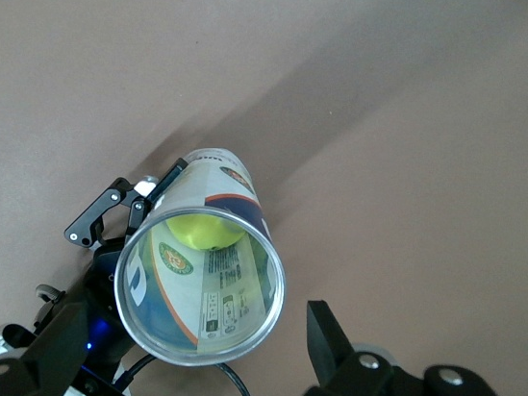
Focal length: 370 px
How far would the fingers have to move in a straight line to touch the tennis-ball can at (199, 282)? Around 0.062 m
